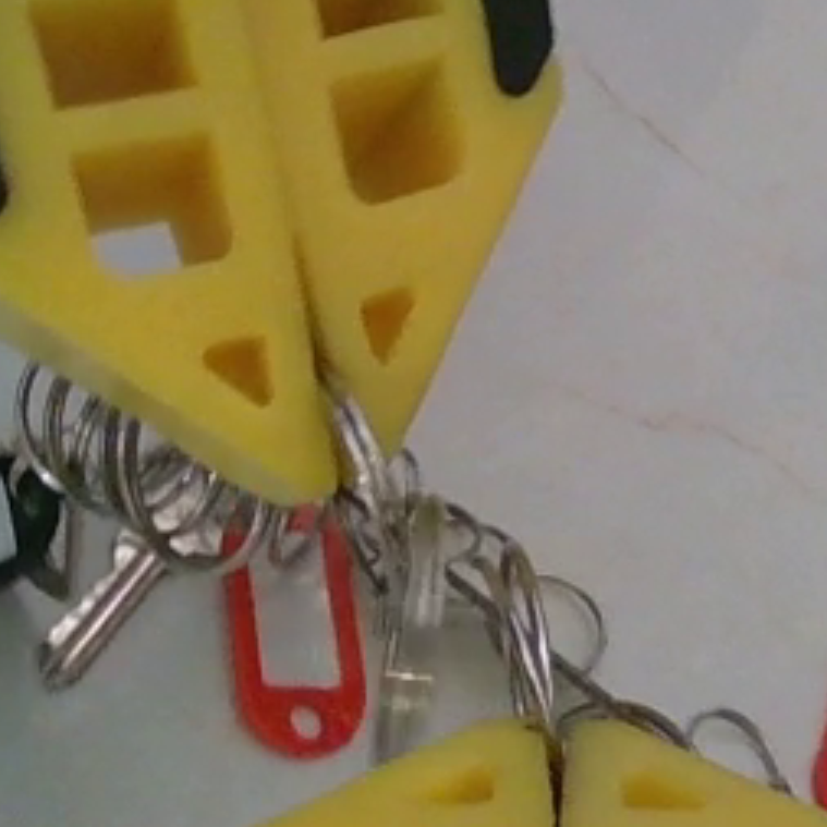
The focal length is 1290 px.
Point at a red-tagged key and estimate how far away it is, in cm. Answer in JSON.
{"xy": [312, 717], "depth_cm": 21.0}
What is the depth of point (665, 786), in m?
0.080
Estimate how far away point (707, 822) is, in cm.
7.5
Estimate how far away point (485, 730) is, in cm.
8.8
